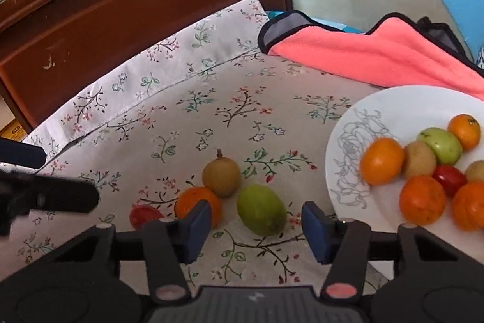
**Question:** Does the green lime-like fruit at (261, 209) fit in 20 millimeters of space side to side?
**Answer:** No.

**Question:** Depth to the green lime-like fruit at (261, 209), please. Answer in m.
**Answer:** 0.168 meters.

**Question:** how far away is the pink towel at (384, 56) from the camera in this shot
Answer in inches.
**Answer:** 10.7 inches.

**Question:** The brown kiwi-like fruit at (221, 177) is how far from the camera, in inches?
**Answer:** 7.8 inches.

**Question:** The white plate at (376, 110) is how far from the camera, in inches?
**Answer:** 9.1 inches.

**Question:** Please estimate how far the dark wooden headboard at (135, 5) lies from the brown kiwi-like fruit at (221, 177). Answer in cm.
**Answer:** 24.5 centimeters.

